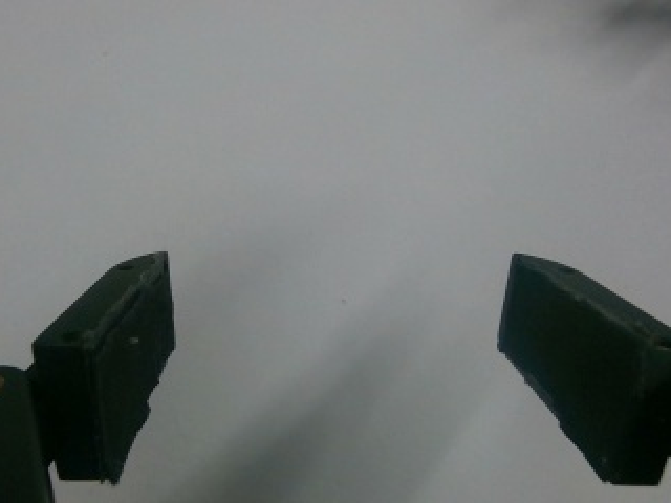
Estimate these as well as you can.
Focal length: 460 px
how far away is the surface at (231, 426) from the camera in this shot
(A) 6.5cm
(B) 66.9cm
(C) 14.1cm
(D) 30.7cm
(C) 14.1cm
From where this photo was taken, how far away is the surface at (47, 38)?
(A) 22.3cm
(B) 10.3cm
(A) 22.3cm
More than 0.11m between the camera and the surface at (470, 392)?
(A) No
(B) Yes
(B) Yes
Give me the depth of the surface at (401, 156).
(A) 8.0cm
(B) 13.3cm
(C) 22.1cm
(C) 22.1cm
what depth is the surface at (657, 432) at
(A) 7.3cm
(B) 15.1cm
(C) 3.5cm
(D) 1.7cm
(A) 7.3cm
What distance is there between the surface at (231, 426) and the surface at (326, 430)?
3.0cm
